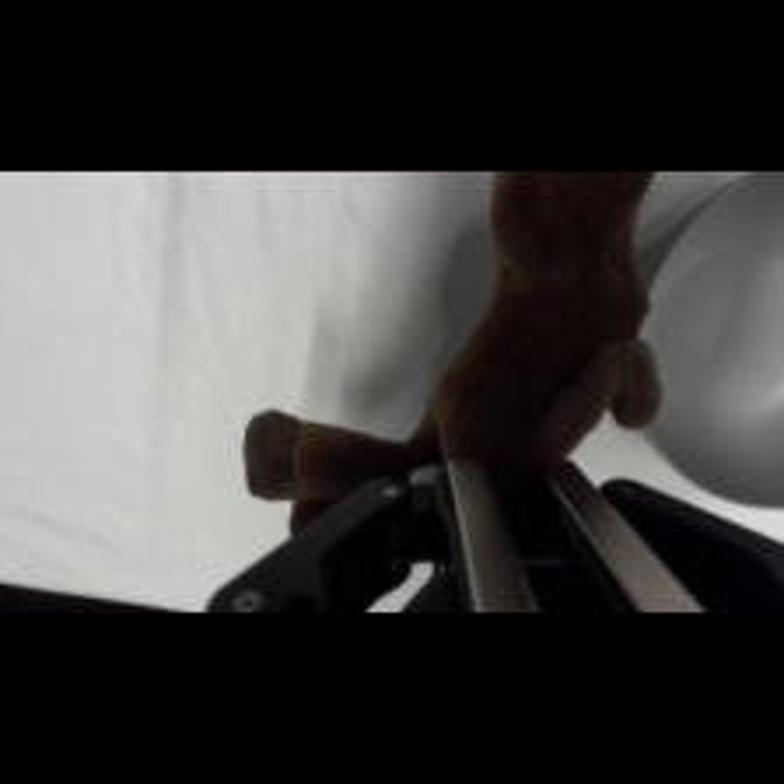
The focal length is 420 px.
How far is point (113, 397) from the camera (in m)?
0.281
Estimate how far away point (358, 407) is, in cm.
28.0
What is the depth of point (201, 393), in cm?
28.0
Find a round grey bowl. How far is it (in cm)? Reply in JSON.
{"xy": [715, 327], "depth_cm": 25.3}
